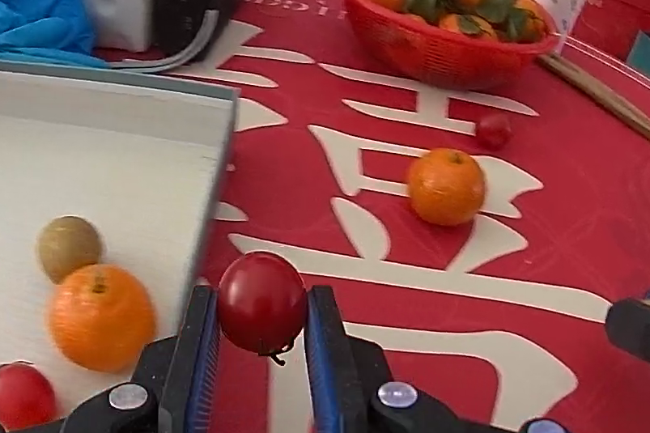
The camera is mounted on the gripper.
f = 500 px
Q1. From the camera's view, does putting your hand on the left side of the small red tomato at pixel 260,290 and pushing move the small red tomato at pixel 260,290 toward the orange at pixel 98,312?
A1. no

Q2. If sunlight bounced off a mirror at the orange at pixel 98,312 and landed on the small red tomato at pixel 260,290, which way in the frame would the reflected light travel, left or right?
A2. right

